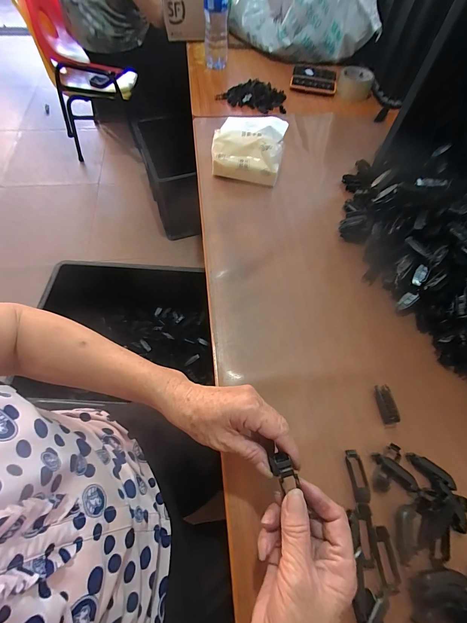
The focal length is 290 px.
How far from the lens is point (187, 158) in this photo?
1339 mm

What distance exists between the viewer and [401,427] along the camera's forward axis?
384mm

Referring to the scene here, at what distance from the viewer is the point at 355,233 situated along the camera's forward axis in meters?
0.54

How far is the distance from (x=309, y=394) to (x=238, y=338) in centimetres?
12.9

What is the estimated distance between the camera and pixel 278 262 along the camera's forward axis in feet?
1.67

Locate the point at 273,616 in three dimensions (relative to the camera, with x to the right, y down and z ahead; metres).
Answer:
(0.028, 0.213, 0.200)

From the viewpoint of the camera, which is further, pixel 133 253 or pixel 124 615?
pixel 133 253

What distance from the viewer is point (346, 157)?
66.5 centimetres

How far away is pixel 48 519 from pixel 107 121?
2035 millimetres

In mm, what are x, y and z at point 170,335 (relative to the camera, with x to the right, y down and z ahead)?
(-214, 83, 976)

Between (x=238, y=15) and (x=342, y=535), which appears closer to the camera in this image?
(x=342, y=535)

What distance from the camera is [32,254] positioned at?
1.36m

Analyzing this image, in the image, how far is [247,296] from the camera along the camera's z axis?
18.65 inches

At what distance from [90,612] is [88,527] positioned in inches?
2.52

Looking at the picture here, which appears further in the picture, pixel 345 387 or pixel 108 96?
pixel 108 96

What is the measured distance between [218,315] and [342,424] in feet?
0.76

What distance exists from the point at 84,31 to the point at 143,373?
1534 millimetres

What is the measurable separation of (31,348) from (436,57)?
72.7 cm

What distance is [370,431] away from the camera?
0.38 m

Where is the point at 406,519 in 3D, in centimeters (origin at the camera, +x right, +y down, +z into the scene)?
(19.7, 23.8, 32.6)

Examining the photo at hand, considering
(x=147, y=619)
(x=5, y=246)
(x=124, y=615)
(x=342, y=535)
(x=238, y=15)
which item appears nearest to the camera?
(x=342, y=535)

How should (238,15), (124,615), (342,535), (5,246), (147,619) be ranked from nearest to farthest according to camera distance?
(342,535)
(124,615)
(147,619)
(238,15)
(5,246)

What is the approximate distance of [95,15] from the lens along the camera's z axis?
1.09m
